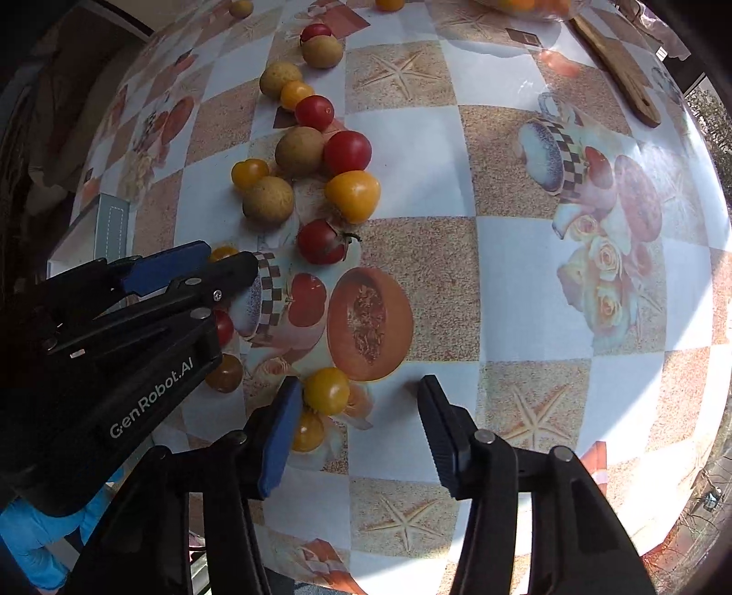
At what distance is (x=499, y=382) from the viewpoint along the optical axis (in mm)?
113

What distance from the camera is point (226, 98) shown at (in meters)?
0.148

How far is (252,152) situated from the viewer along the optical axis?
5.58 inches

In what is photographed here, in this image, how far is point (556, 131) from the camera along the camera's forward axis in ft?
0.322

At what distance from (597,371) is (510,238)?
0.262 ft

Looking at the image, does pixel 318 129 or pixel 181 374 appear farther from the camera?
pixel 318 129

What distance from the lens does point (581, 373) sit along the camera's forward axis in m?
0.102

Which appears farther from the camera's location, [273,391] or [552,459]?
[273,391]

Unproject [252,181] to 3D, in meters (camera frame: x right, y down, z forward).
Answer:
(-0.055, -0.067, 0.126)

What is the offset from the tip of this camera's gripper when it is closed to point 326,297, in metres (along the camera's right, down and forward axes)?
(-0.016, -0.044, 0.003)

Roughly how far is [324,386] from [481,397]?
7.1 cm

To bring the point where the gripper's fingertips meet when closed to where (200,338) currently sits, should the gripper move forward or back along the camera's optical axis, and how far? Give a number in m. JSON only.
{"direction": "back", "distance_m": 0.059}

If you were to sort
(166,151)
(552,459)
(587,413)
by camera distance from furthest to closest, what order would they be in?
(166,151), (587,413), (552,459)

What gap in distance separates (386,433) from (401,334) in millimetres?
49

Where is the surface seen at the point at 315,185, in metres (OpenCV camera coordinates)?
(-0.022, -0.064, 0.132)

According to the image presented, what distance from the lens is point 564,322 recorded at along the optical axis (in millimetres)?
104

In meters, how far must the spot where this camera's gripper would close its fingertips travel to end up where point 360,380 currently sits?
0.005

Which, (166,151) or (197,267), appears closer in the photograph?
(197,267)

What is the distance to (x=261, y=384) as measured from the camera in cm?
14.3

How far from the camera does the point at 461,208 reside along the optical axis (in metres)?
0.115

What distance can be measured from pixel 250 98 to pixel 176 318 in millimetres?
167

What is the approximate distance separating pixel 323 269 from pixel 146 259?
92 millimetres

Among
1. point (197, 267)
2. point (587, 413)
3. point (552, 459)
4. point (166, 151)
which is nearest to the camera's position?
point (552, 459)

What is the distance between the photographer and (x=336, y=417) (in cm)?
13.3

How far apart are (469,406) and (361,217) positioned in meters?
0.097

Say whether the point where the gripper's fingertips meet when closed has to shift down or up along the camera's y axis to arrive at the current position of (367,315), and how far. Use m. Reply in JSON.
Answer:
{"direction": "up", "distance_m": 0.035}

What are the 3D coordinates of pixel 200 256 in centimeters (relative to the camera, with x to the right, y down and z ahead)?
(-8.9, -3.1, 13.7)
